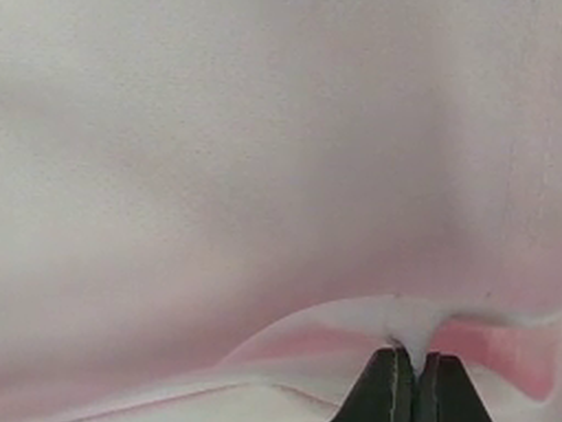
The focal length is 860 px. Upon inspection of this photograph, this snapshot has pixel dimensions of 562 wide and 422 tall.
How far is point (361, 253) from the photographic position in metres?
0.184

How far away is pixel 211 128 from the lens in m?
0.190

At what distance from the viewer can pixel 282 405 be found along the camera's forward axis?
0.191 m

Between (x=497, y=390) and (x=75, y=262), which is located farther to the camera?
(x=75, y=262)

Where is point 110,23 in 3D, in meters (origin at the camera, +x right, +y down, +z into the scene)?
(-0.035, -0.039, 0.194)

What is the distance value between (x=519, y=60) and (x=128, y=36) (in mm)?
83

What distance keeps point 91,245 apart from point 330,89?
0.214 ft

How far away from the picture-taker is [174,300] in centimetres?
19.8

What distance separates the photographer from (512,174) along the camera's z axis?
171 mm

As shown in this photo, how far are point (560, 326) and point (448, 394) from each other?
6.2 cm

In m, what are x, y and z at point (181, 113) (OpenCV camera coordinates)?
(-0.020, -0.020, 0.191)

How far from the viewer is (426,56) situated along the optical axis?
17.4 centimetres

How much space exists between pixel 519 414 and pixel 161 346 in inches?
3.23

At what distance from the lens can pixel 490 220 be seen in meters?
0.174

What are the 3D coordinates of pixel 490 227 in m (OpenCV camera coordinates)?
(0.043, 0.003, 0.174)

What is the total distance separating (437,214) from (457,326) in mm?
24

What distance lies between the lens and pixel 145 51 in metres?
0.192

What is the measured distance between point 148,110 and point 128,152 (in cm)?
1.0

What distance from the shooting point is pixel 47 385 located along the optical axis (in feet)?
0.695
